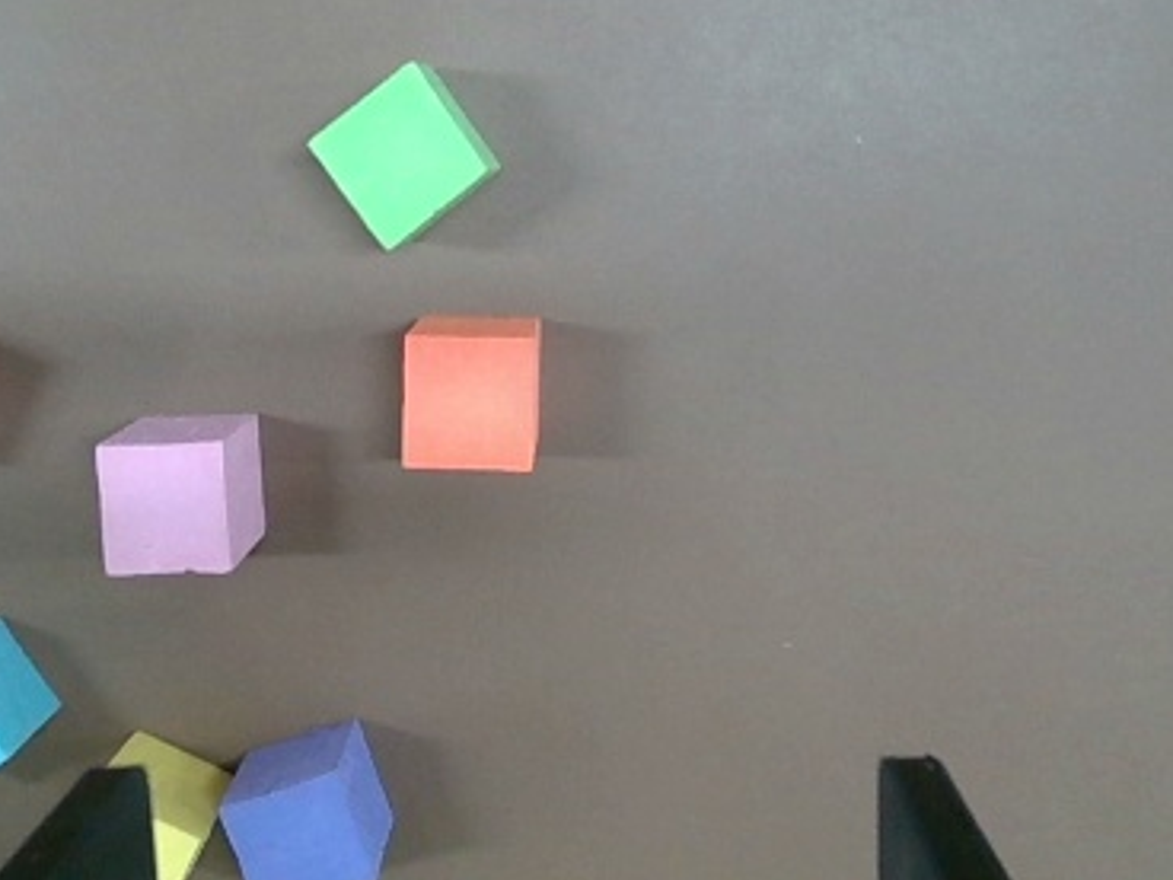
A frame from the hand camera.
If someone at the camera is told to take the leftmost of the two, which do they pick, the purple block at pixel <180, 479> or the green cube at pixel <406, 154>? the purple block
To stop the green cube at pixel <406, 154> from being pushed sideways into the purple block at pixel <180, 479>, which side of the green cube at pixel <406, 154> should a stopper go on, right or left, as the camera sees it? left
